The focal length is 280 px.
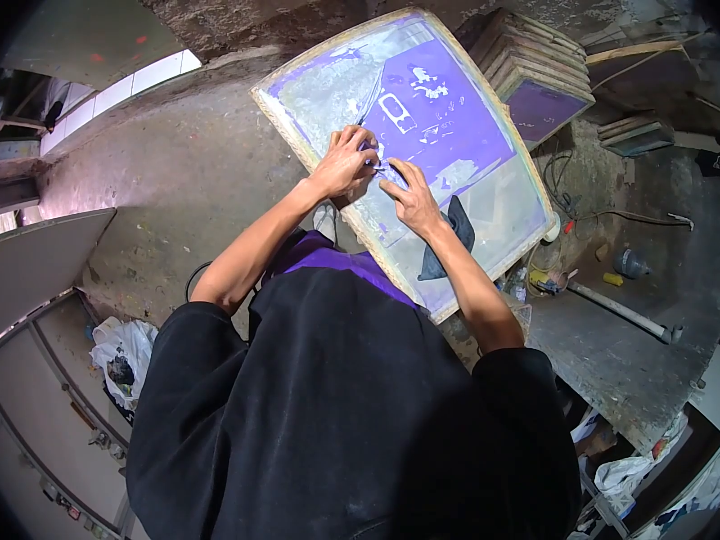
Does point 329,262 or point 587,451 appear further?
point 587,451

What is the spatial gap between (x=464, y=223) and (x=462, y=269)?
0.467 feet

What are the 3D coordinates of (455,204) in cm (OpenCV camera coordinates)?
(19.8, -13.6, 54.1)

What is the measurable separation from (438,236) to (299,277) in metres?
0.258

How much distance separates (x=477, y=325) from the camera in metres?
0.412

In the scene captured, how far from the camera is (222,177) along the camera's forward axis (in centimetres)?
116.6

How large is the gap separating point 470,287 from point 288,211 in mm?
315

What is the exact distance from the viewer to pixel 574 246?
168.1cm

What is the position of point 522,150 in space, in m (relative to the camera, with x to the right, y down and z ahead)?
(0.379, -0.285, 0.527)

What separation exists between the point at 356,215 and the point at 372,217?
3.2 cm

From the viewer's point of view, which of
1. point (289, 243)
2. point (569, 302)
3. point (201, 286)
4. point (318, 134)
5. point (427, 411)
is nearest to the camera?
point (427, 411)

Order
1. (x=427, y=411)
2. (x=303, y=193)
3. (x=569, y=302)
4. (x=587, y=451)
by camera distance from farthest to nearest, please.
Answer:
(x=587, y=451) → (x=569, y=302) → (x=303, y=193) → (x=427, y=411)

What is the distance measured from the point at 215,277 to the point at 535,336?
1.588 metres

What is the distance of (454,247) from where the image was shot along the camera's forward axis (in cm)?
47.3

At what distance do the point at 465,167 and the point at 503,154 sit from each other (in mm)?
114

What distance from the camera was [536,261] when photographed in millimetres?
1660

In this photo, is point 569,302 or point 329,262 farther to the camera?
point 569,302

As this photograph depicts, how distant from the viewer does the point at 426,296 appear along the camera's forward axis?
1.962ft

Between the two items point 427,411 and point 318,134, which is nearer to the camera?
point 427,411

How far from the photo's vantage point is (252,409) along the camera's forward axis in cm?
18.2

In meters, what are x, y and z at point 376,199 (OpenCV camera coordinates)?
(0.032, -0.136, 0.524)

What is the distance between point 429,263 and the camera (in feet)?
1.870

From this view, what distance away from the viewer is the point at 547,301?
1.637 m
